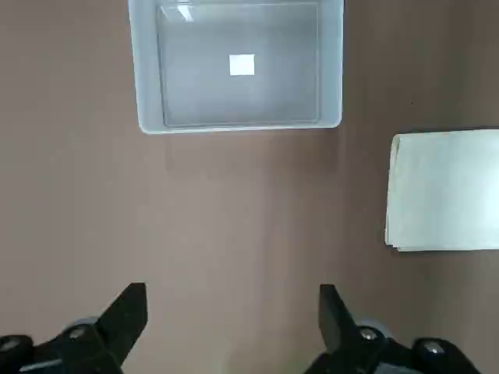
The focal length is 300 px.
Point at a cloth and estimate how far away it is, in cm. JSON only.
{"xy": [444, 191], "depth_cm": 59.5}
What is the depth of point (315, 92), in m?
0.569
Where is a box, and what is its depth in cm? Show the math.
Location: (146, 78)
Endpoints: (134, 67), (341, 67)
Apparent span = 341 - 134 = 207 px
Physical span ≈ 32.2 cm
Distance = focal length * physical span / apparent span = 300 * 32.2 / 207 = 46.7 cm
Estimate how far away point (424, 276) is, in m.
0.635
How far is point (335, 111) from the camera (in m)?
0.488
